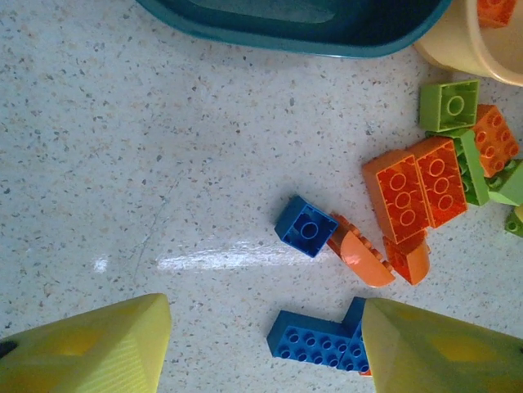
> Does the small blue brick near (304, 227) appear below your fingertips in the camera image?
No.
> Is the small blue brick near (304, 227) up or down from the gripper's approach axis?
For pointing at the small blue brick near (304, 227), the required vertical shift in gripper coordinates is down.
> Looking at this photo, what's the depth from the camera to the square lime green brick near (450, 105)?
The distance between the lens and the square lime green brick near (450, 105) is 22.4 cm.
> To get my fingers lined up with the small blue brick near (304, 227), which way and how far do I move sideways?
Compared with the fingertips, the small blue brick near (304, 227) sits off to the side by 2.7 cm to the right.
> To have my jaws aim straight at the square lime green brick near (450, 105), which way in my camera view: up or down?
The gripper, to aim squarely at the square lime green brick near (450, 105), must move in the image up.
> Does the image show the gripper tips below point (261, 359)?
No.
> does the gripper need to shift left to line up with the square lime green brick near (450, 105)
No
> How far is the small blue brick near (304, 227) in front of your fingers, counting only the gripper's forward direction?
Counting only the direction the gripper points, the small blue brick near (304, 227) is ahead of the jaw tips by 12.9 cm.
